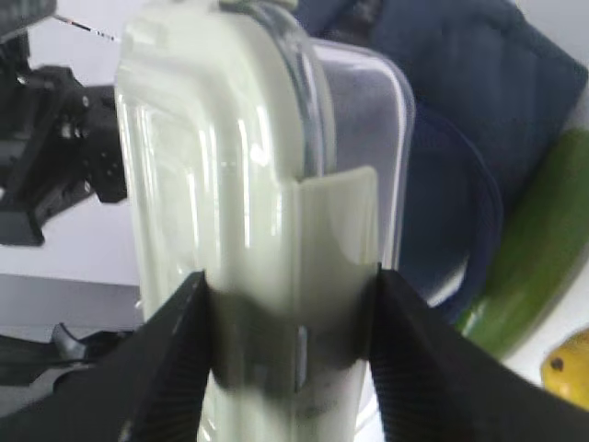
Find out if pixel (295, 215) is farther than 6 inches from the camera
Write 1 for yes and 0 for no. 0
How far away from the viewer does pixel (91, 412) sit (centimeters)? around 6.1 centimeters
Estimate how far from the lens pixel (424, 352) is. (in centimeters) around 7.9 centimeters
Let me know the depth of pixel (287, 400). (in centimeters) around 10.0 centimeters
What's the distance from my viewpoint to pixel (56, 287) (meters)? around 1.784 meters
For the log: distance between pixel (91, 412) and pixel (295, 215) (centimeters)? around 4.4 centimeters
